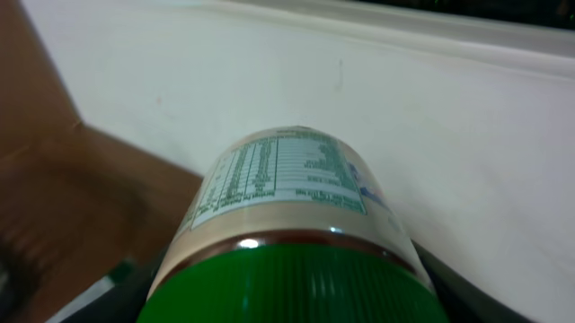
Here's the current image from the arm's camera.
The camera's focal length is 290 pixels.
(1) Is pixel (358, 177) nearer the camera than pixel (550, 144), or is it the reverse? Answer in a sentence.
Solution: Between pixel (550, 144) and pixel (358, 177), the nearer to the camera turns out to be pixel (358, 177).
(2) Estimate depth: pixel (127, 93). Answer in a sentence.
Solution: Seen from the camera, pixel (127, 93) lies at a depth of 0.629 meters.
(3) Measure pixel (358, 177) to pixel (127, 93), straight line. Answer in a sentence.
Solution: The actual distance between pixel (358, 177) and pixel (127, 93) is close to 0.677 meters.
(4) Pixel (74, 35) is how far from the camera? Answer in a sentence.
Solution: The camera sees pixel (74, 35) at a depth of 0.602 meters.
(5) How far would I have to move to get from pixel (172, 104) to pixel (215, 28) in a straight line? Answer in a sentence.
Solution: From pixel (172, 104) to pixel (215, 28) it is 0.210 meters.
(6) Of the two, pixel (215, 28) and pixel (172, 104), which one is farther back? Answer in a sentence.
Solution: In this photo, of pixel (215, 28) and pixel (172, 104), the more distant one is pixel (172, 104).
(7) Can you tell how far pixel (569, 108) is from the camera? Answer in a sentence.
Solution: Measured from the camera, pixel (569, 108) is 0.271 meters away.
